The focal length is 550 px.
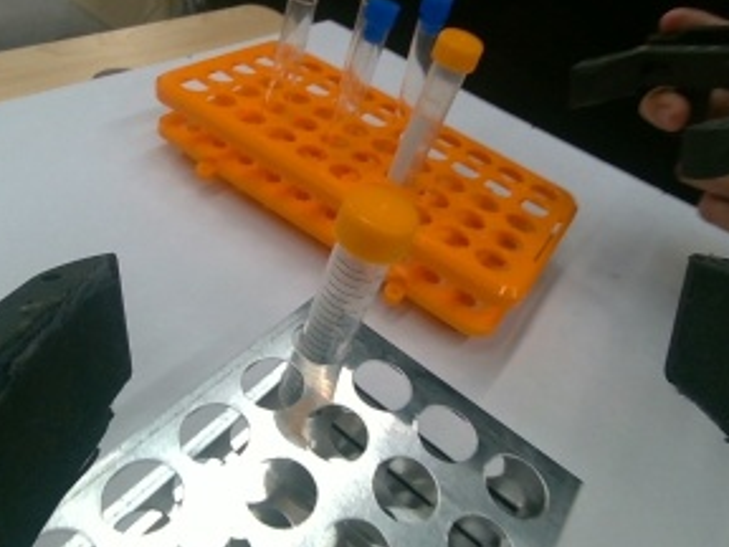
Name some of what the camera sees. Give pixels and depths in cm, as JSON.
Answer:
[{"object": "orange-capped tube", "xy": [348, 300], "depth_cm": 15.5}]

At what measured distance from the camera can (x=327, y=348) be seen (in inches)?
6.62

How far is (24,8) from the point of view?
1822 millimetres

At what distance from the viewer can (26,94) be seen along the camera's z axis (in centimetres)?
38.8

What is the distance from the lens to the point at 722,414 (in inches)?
3.40

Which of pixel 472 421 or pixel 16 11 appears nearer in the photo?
pixel 472 421

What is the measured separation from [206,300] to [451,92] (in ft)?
0.511

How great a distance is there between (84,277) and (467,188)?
0.265 metres

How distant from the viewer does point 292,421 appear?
6.04 inches

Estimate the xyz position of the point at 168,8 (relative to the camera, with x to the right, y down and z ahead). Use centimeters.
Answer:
(-61.2, -82.6, 166.5)

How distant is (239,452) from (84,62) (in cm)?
42.2

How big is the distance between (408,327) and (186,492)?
0.176 meters

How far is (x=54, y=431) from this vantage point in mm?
68

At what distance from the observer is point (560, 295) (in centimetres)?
34.5

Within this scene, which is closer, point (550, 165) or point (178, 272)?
point (178, 272)

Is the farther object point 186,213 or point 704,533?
point 186,213

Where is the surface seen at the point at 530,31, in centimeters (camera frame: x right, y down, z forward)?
(31.0, -45.5, 103.6)

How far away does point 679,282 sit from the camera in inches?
15.30
